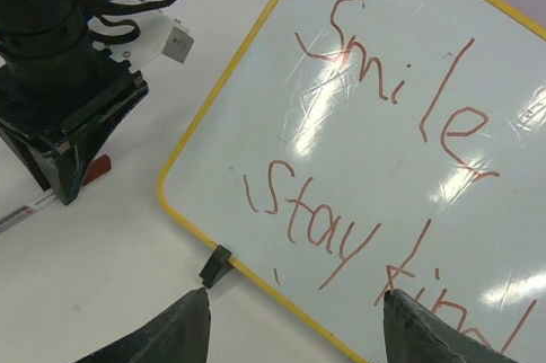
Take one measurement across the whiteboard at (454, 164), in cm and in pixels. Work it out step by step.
Physical span ~ 27.6 cm
Edge pixels: (334, 343), (544, 31)
Span in the image = sqrt((544 - 334)**2 + (343 - 31)**2) = 376 px
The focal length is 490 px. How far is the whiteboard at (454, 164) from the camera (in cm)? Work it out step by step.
Distance = focal length * physical span / span in the image = 490 * 27.6 / 376 = 36.0 cm
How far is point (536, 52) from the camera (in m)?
0.341
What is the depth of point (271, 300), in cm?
42.8
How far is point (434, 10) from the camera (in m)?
0.352
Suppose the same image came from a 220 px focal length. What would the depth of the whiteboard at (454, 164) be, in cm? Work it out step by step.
Distance = focal length * physical span / span in the image = 220 * 27.6 / 376 = 16.1 cm
